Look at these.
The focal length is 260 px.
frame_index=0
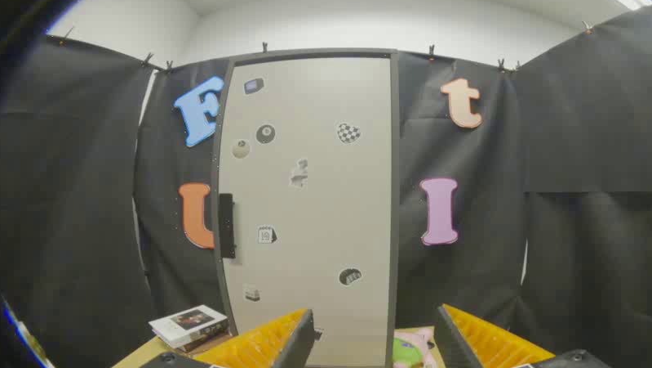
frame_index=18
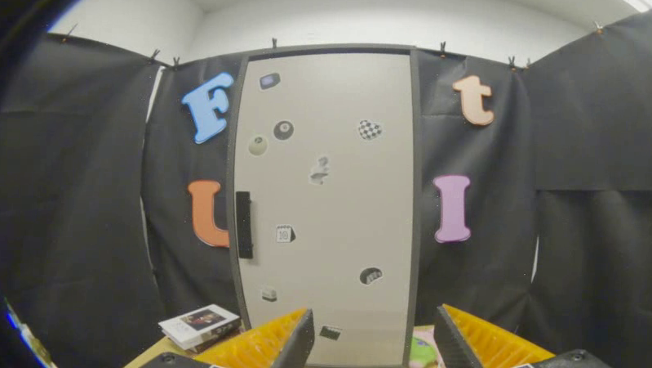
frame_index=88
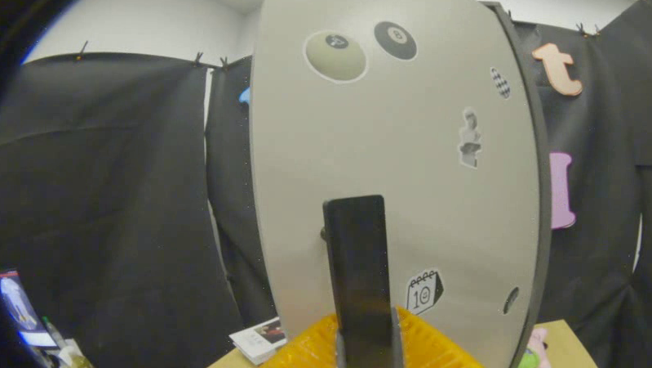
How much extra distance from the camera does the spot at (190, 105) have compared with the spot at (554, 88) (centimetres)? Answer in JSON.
{"value_cm": 47.0}

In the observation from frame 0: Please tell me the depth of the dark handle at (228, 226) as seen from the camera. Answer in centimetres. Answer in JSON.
{"value_cm": 54.2}

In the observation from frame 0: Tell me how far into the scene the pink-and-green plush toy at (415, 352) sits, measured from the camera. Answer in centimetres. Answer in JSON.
{"value_cm": 59.8}

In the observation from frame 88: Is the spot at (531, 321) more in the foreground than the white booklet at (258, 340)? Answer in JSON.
{"value": true}

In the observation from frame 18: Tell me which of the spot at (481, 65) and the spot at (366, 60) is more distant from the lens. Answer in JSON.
{"value": "spot at (481, 65)"}

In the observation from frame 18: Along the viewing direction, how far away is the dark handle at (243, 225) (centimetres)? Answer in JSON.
{"value_cm": 52.9}

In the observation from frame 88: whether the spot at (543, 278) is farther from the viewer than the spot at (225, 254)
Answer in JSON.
{"value": false}

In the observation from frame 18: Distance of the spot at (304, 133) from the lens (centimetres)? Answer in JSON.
{"value_cm": 52.2}

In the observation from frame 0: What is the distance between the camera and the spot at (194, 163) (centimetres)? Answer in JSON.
{"value_cm": 109.9}

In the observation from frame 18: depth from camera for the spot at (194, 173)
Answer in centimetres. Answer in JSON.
{"value_cm": 108.2}

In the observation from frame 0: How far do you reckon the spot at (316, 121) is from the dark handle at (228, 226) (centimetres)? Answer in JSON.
{"value_cm": 31.4}

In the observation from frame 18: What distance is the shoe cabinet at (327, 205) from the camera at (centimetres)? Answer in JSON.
{"value_cm": 50.9}

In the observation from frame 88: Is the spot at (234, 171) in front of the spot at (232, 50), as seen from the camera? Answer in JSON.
{"value": true}

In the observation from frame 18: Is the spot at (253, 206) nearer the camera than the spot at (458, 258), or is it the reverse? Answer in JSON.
{"value": "spot at (253, 206)"}

